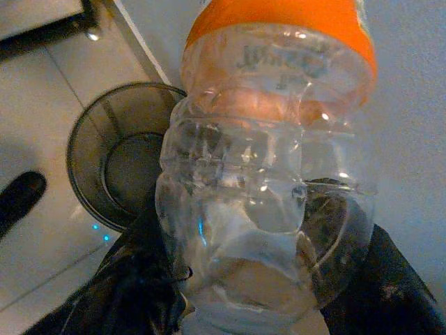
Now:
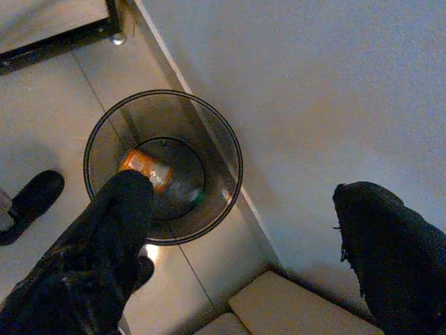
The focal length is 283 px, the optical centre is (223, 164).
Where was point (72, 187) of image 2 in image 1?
[53, 187]
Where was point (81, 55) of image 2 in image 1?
[55, 51]
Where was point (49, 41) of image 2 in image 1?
[20, 37]
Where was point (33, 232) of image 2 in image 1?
[15, 234]
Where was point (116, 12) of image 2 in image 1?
[91, 7]
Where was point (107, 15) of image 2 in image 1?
[82, 10]
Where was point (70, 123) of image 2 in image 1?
[48, 121]
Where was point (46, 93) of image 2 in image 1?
[20, 91]
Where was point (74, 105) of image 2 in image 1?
[51, 102]
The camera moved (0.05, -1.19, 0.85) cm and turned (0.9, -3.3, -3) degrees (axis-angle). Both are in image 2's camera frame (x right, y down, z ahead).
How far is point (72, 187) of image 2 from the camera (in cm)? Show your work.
In image 1: (53, 187)
Lens distortion: small
With the camera's turn undone = (53, 187) rotated by (-0.9, 3.3, 3) degrees = (73, 182)
Parallax in y = 182 - 187 = -5 px, too small to triangulate
Depth ~ 62.8 cm
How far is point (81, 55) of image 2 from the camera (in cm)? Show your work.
In image 1: (55, 51)
Lens distortion: small
With the camera's turn undone = (55, 51) rotated by (-0.9, 3.3, 3) degrees = (83, 52)
Parallax in y = 52 - 55 = -3 px, too small to triangulate
Depth ~ 66.0 cm
